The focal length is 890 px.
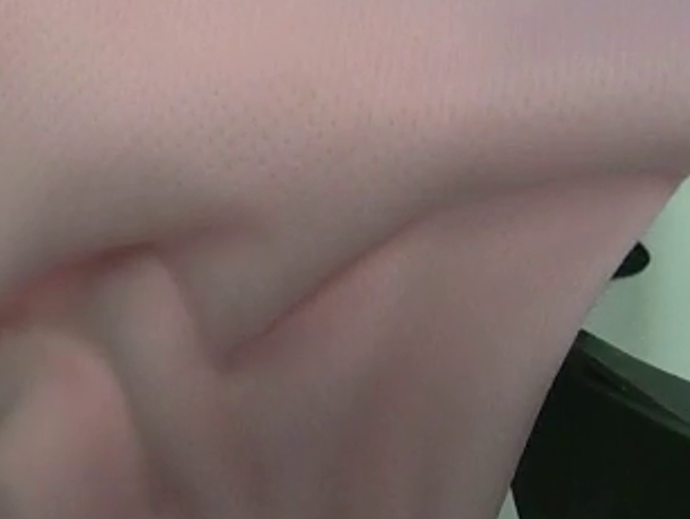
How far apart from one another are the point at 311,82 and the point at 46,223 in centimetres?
3.7

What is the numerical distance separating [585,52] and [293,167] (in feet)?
0.107

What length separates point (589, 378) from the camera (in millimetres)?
113

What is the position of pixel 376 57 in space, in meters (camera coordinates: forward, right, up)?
(0.093, 0.003, 0.021)

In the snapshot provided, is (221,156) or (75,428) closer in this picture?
(221,156)

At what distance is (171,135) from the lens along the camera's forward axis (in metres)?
0.093

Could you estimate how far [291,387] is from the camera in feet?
0.363

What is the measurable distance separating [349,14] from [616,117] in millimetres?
30

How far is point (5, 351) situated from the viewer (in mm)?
123

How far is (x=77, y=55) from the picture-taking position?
0.306ft

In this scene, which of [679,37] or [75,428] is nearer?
[679,37]

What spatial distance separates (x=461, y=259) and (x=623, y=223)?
19 millimetres

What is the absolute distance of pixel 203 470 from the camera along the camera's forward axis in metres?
0.115

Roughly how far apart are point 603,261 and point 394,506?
0.131ft

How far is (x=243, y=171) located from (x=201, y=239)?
1.2cm

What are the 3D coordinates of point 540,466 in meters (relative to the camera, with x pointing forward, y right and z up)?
(0.128, 0.026, -0.028)

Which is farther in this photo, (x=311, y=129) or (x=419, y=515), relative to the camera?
(x=419, y=515)

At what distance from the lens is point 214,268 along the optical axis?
10.4 centimetres

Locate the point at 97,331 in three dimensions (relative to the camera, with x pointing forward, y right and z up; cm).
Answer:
(11.5, -3.3, -1.0)

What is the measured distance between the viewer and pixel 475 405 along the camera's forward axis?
111mm

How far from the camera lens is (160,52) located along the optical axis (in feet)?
0.304
